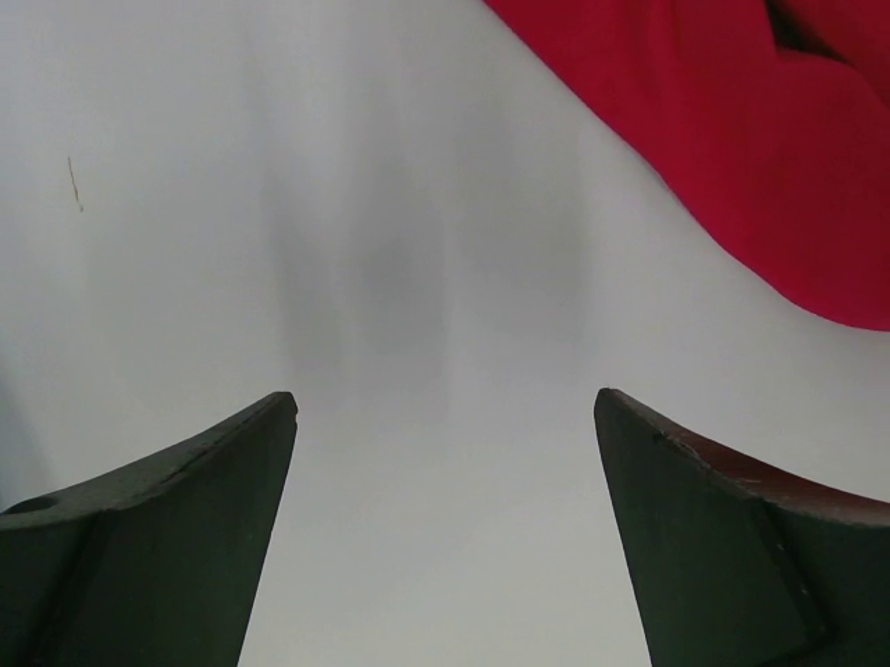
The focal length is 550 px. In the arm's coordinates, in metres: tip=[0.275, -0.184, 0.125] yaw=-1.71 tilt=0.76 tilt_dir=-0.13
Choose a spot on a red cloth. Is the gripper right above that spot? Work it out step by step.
Red cloth: at (765, 132)
Where the gripper would land: (447, 345)
Error right in the picture ≈ 0.139 m
Error up in the picture ≈ 0.096 m
Picture right, in the arm's axes = (cos(yaw), sin(yaw)) = (cos(-1.71), sin(-1.71)) = (-0.139, -0.990)
Picture up, in the arm's axes = (-sin(yaw), cos(yaw)) = (0.990, -0.139)
Move = error right × picture right + error up × picture up = 0.139 × (-0.139, -0.990) + 0.096 × (0.990, -0.139) = (0.076, -0.151) m
New position = tip + move = (0.275, -0.184) + (0.076, -0.151) = (0.351, -0.335) m
Distance to move = √(0.076² + (-0.151)²) = 0.169 m
Lined up (within 0.02 m)? 0.169 ≥ 0.02, so no
